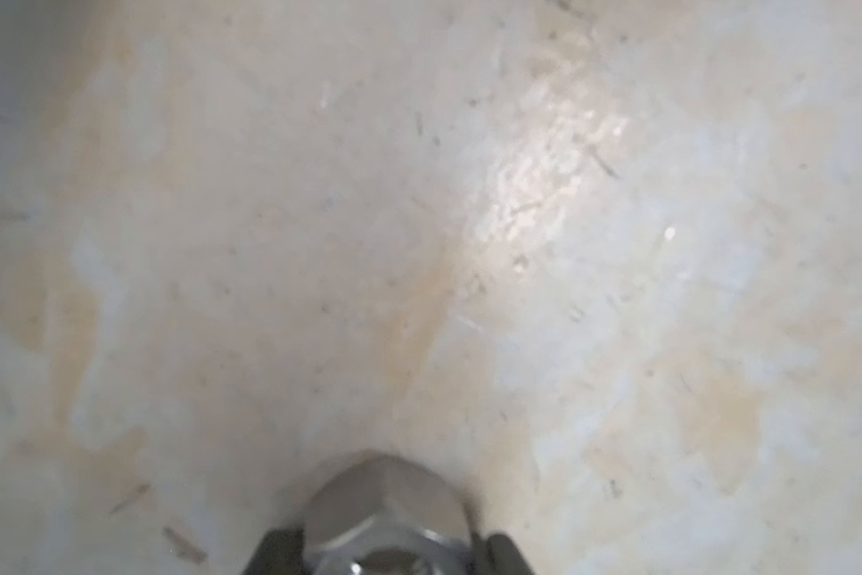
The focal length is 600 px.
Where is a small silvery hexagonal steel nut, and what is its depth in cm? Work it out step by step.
Pixel: (387, 536)
Opposite edges: (304, 556), (471, 556)
Span in the image = 471 − 304 = 167 px
Actual span ≈ 2.3 cm
Depth = focal length × actual span / span in the image = 600 × 2.3 / 167 = 8.3 cm
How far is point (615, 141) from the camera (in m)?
0.079
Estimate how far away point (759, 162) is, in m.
0.082
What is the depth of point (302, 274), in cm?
7.9
